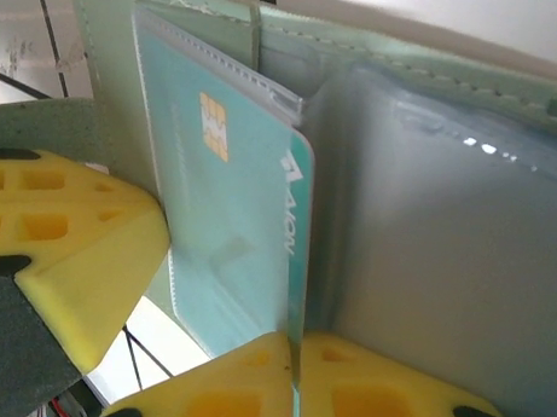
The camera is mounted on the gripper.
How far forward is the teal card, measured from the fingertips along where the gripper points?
Looks like 0.4 inches.
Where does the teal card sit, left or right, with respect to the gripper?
Looks like left.
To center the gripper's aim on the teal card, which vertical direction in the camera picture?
In the picture, up.
